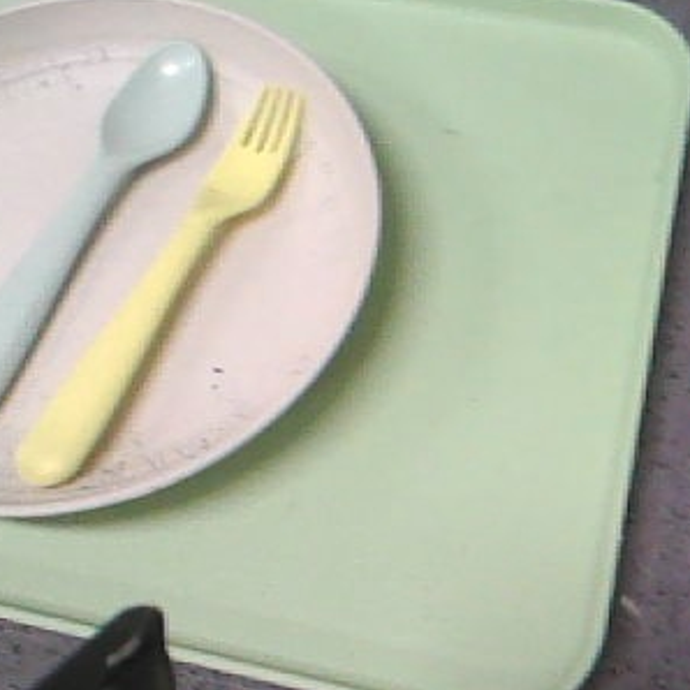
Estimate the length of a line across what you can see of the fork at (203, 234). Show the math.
True size ≈ 15.9 cm
Edge pixels: (32, 483), (299, 96)
Apparent size = √((299 - 32)² + (483 - 96)²) = 470 px
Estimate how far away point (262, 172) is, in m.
0.39
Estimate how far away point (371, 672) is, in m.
0.32
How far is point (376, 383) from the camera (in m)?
0.36
